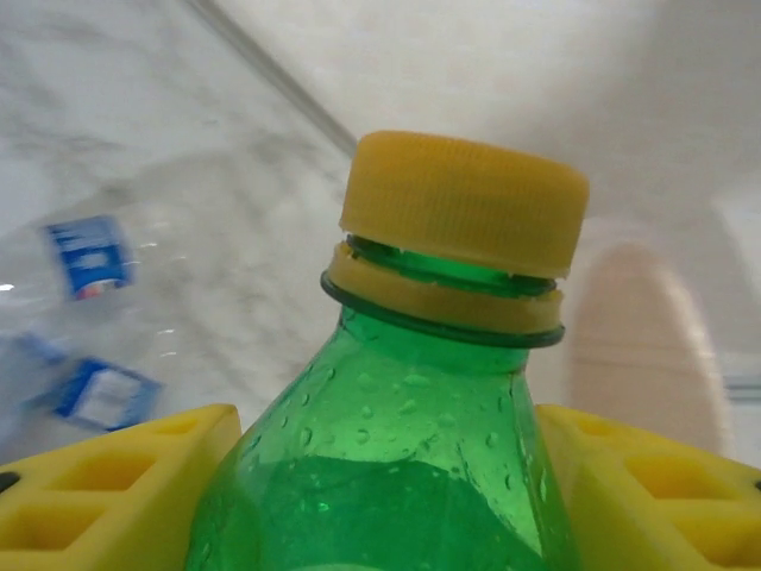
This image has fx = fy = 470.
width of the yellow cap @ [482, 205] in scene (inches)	0.7
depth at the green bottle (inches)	2.6
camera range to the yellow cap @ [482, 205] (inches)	2.6
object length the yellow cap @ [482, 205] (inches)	1.5
